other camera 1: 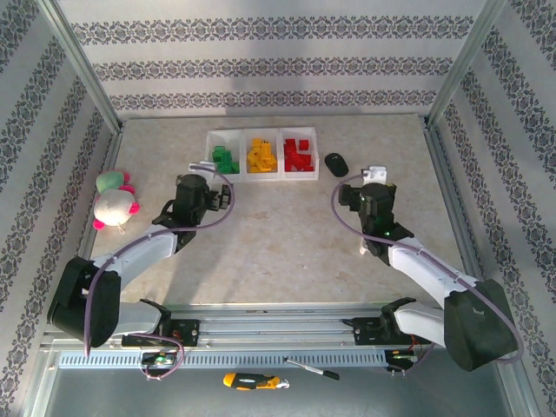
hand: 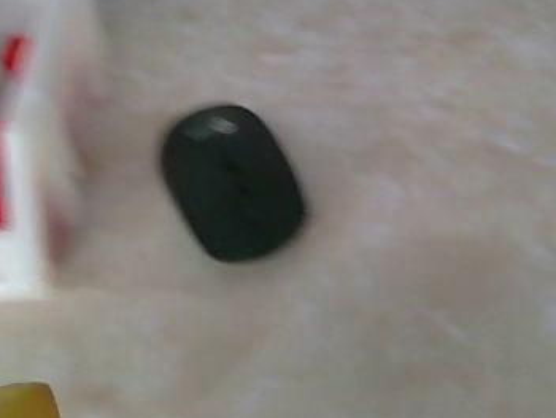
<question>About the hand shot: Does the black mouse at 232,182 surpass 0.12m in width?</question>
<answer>No.</answer>
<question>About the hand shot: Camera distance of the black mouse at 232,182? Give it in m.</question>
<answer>Around 0.290m.</answer>
